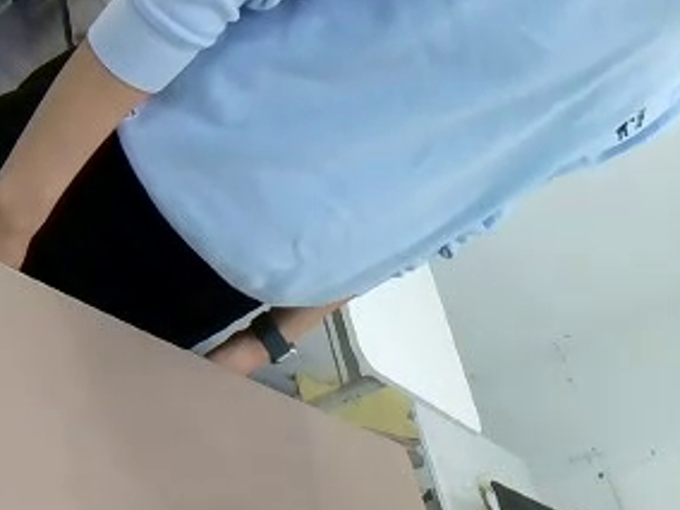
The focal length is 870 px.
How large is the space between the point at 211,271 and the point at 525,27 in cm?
35.7

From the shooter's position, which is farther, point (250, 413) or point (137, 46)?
point (250, 413)

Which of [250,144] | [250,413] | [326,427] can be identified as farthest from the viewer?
[326,427]

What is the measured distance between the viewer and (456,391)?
1.58 meters

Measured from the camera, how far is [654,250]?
9.970ft

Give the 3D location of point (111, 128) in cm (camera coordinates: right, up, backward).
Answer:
(-18.1, 10.2, -66.7)

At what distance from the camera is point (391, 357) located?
4.388 ft

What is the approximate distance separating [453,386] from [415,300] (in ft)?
0.57

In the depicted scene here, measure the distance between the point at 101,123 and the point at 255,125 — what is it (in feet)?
0.40

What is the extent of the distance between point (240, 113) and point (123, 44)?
0.383ft

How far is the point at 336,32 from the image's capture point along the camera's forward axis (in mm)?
662

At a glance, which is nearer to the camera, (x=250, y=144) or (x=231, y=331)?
(x=250, y=144)

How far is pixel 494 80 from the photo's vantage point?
0.67 meters

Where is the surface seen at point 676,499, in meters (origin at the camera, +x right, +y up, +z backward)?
(1.224, -0.883, -2.911)

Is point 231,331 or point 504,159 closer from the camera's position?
point 504,159

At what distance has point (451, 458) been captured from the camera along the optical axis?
1979mm

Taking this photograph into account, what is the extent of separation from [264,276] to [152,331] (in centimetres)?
13.9

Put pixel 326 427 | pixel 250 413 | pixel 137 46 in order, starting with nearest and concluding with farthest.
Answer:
pixel 137 46 < pixel 250 413 < pixel 326 427

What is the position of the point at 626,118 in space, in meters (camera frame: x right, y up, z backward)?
(0.246, 0.124, -0.727)

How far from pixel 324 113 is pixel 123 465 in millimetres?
317

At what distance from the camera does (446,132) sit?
2.298 ft

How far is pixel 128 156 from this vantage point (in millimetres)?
722

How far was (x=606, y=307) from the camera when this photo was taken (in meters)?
3.25
